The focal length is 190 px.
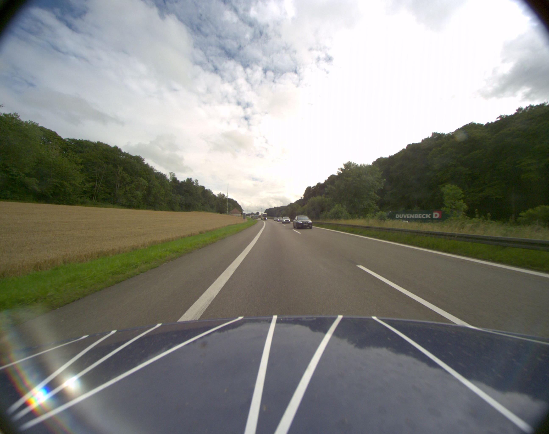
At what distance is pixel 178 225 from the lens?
32.5 meters

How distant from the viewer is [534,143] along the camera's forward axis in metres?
44.8

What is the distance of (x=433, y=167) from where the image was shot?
68046 mm

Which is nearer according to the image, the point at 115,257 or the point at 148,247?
the point at 115,257

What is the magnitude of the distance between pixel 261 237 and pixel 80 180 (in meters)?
71.1

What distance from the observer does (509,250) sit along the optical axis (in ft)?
19.7

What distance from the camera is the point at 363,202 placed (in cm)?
3850

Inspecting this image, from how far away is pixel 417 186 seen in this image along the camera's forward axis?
75736mm

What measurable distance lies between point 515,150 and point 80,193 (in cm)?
12091

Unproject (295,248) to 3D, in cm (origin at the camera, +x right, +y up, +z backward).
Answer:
(101, -155, -1003)

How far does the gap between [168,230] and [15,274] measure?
59.9 feet

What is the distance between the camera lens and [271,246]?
11.1 meters

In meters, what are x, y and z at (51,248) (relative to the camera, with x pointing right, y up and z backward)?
(-13.07, -1.69, -11.26)

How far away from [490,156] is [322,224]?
187ft

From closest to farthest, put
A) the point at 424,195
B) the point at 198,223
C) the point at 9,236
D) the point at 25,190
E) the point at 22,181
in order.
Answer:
1. the point at 9,236
2. the point at 198,223
3. the point at 22,181
4. the point at 25,190
5. the point at 424,195

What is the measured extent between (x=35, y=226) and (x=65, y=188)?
51.1 metres

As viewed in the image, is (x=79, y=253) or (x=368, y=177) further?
(x=368, y=177)

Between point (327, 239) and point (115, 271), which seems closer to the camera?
point (115, 271)

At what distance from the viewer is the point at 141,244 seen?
1487 cm

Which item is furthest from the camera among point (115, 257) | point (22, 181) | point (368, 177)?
point (22, 181)

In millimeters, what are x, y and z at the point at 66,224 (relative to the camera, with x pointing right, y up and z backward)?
(-22765, -542, -20960)

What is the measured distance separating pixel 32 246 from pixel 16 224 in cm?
1137

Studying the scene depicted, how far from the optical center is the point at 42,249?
10.7 m
